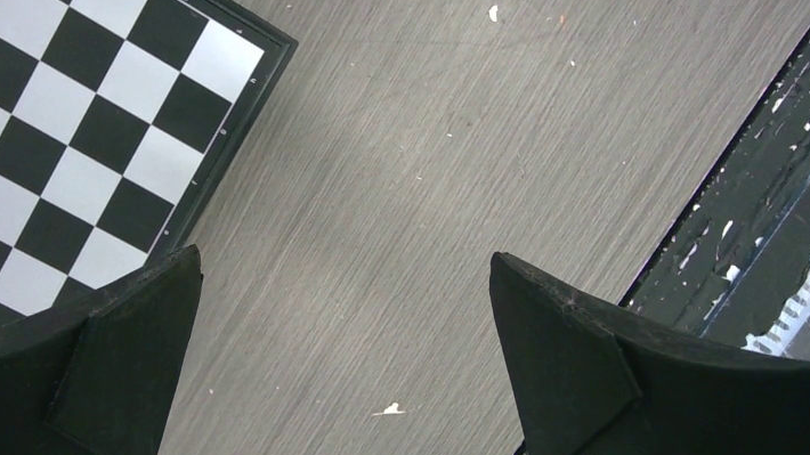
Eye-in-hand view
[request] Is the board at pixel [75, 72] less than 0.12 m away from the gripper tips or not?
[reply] No.
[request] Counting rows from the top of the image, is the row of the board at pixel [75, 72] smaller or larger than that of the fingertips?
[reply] Smaller.
